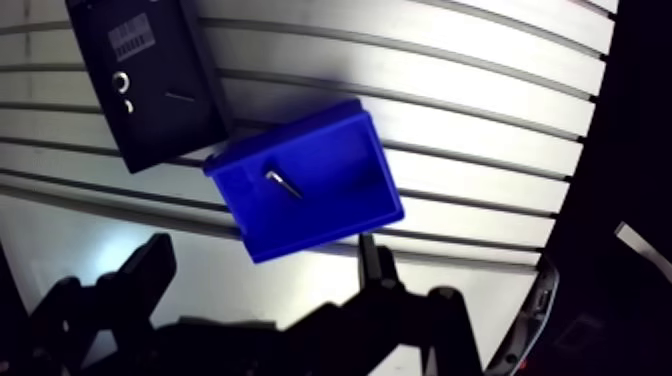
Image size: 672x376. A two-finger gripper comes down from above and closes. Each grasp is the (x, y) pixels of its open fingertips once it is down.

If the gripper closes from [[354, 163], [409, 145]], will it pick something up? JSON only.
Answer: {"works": true}

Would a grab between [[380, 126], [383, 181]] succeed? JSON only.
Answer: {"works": false, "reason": "too_narrow"}

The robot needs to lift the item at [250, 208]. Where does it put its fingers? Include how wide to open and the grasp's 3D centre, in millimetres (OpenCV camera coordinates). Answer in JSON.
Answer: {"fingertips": [[310, 98], [330, 144]], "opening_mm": 45, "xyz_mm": [-10, -66, 328]}

